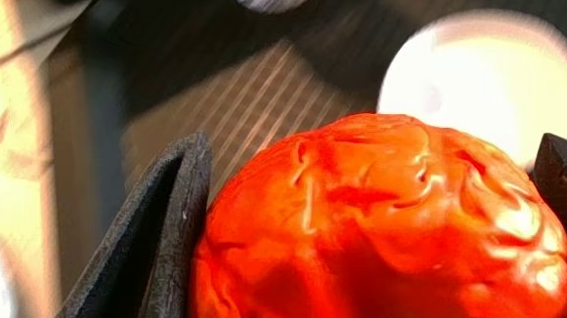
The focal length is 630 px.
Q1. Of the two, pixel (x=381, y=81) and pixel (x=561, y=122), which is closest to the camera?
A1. Going with pixel (x=561, y=122).

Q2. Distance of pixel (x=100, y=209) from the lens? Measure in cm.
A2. Looks like 34.0 centimeters.

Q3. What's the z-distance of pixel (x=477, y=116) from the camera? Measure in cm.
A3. I'd estimate 31.3 centimeters.

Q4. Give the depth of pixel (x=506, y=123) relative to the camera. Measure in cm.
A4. Somewhere near 30.7 centimeters.

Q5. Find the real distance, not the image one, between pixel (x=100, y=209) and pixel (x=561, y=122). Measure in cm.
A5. Looks like 24.0 centimeters.

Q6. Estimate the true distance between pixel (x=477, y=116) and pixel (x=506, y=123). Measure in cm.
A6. approx 1.5 centimeters

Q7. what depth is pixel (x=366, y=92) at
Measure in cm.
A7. Roughly 35.5 centimeters from the viewpoint.

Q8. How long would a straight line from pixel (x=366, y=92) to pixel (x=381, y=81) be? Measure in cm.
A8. roughly 1.1 centimeters

